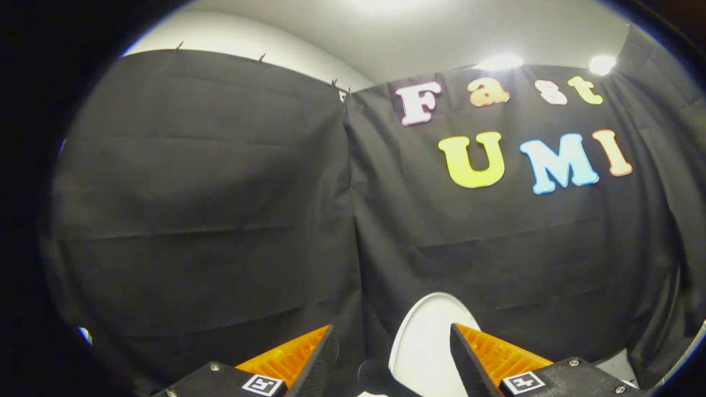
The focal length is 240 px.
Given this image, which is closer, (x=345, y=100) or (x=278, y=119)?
(x=278, y=119)

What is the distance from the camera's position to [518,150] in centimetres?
99.3

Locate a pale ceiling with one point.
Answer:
[435, 26]

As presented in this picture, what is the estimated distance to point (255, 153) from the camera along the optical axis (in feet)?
3.042

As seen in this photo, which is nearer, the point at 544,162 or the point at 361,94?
the point at 544,162

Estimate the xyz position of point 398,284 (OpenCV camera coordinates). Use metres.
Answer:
(0.205, 0.462, 1.029)

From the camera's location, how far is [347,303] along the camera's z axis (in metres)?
0.949

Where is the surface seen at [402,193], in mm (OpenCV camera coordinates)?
(246, -31, 1162)

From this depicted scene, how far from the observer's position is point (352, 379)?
753 mm

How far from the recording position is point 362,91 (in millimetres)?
1537

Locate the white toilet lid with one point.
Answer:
(427,364)

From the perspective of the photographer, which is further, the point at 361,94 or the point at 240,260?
the point at 361,94

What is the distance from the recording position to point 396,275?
1044 mm

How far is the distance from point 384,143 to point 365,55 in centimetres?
247.3

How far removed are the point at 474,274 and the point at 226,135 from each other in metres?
1.290

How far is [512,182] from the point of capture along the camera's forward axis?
3.173ft

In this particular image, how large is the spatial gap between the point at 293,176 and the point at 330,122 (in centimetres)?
53.8

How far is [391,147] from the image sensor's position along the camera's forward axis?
1278 mm

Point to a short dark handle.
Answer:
[392,386]

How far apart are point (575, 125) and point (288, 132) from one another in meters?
1.551

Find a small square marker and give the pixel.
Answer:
(262, 384)
